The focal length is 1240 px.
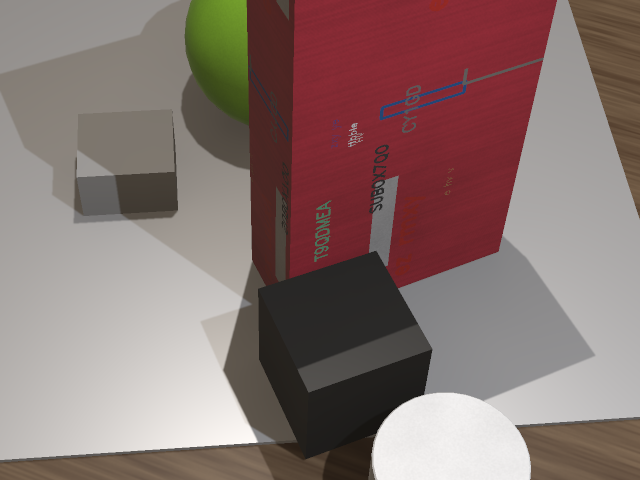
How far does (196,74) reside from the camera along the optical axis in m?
0.48

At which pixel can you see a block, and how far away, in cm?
[127, 162], 46.5 cm

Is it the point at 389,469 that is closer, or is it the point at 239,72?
the point at 389,469

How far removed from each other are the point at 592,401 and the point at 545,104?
145 millimetres

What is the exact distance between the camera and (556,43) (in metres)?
0.55

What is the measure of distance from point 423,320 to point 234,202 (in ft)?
0.29

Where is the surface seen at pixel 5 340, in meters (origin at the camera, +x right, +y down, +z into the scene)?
(-0.112, 0.036, 0.440)

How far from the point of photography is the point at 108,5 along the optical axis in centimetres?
55.3

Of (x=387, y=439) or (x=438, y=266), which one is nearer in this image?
(x=387, y=439)

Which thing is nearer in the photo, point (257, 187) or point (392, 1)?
point (392, 1)

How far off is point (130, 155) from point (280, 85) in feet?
0.40

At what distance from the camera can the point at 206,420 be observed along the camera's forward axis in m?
0.42

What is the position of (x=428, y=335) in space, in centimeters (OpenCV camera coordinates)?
(3.9, 3.4, 44.7)

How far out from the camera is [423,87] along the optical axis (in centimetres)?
37.7

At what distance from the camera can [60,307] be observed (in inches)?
17.72

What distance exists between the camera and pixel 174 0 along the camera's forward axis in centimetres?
55.6

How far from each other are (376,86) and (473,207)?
89 mm

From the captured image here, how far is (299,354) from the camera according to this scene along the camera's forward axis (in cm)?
39.0
